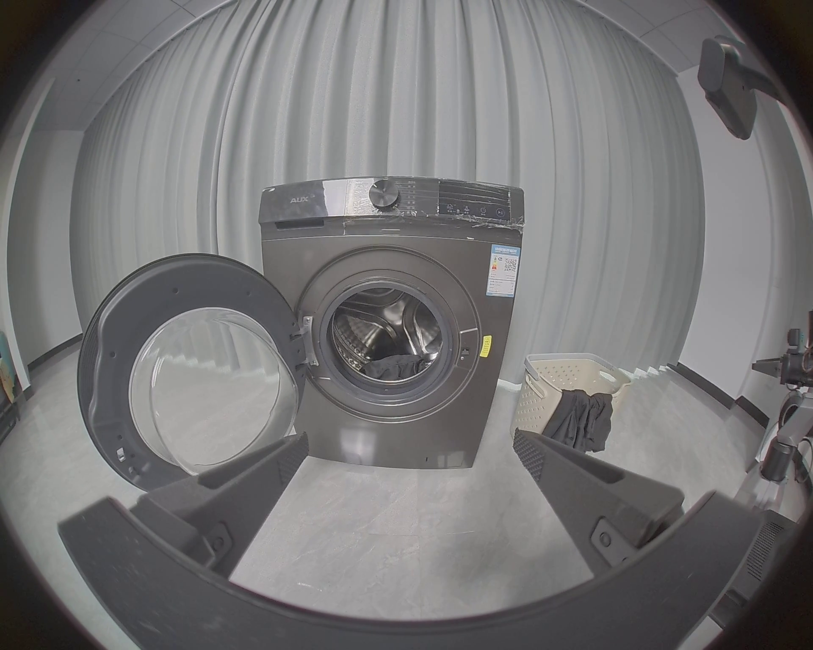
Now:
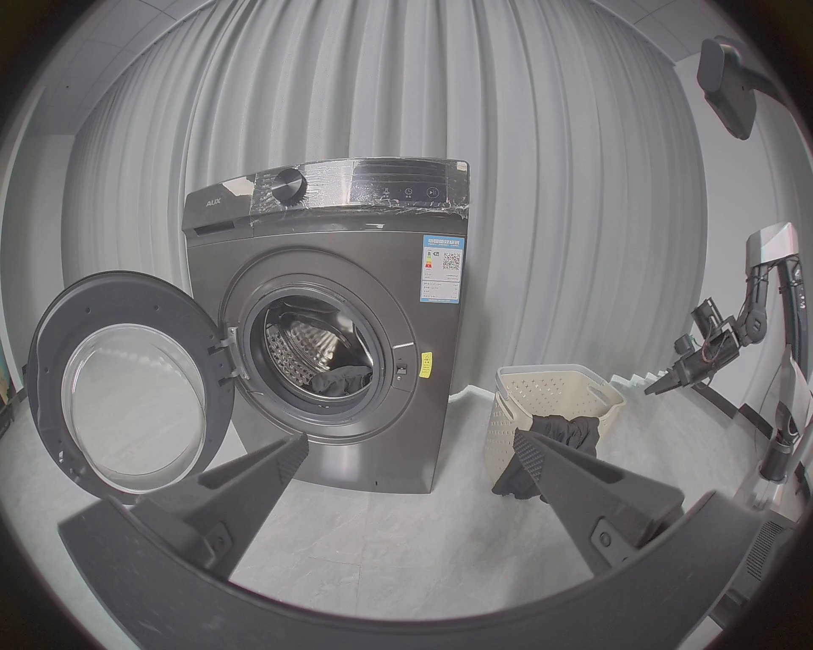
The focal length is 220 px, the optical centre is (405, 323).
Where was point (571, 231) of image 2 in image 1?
[582, 237]
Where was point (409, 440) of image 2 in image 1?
[463, 414]
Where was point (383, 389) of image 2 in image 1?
[448, 368]
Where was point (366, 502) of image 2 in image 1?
[415, 479]
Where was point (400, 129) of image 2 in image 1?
[435, 142]
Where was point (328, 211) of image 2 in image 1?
[419, 220]
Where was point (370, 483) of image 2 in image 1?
[420, 460]
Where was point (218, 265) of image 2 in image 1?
[300, 258]
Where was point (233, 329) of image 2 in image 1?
[309, 318]
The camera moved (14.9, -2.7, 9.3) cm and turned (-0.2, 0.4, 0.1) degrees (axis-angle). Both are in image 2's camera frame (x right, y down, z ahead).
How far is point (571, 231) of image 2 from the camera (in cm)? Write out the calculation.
In image 1: (582, 237)
Lens distortion: too large to triangulate
Depth by eye: about 83.6 cm
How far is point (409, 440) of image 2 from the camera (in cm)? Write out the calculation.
In image 1: (463, 414)
Lens distortion: too large to triangulate
Depth by eye: about 48.8 cm
